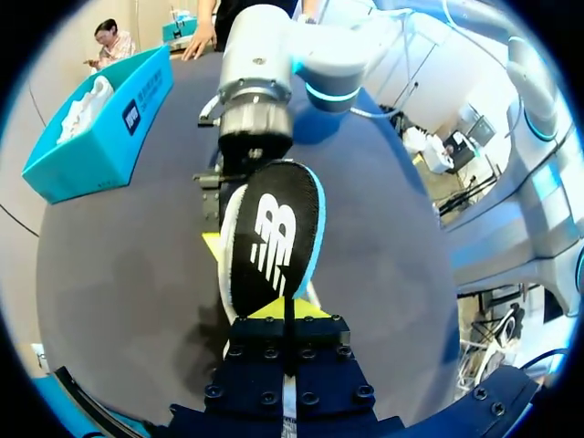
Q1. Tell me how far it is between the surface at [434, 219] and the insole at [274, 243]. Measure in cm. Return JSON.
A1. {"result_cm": 42.9}

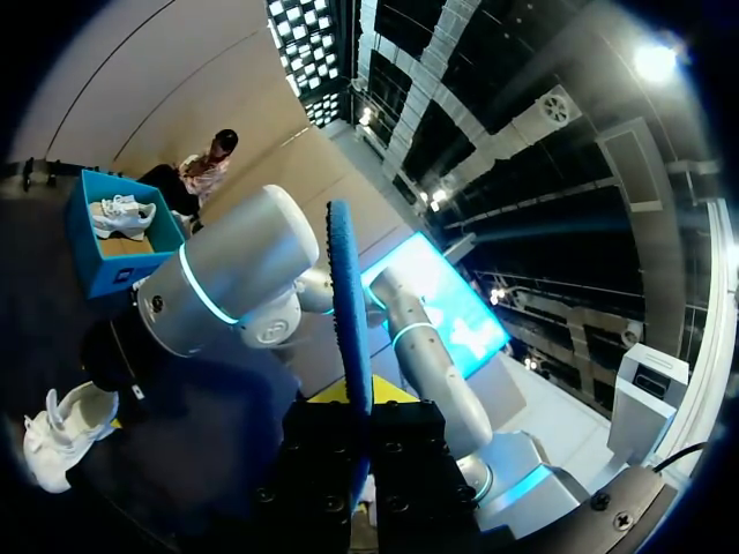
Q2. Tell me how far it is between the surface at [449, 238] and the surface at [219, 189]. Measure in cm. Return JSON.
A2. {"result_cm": 640.9}

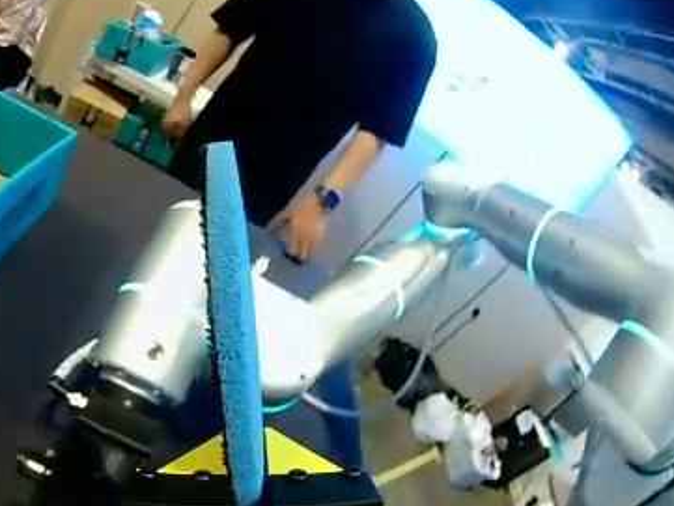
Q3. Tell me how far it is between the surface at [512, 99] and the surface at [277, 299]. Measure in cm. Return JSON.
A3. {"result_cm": 139.1}

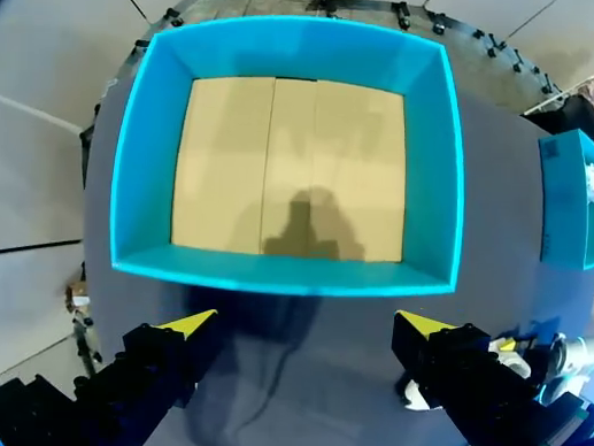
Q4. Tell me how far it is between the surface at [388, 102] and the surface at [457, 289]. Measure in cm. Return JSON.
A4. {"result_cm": 34.2}

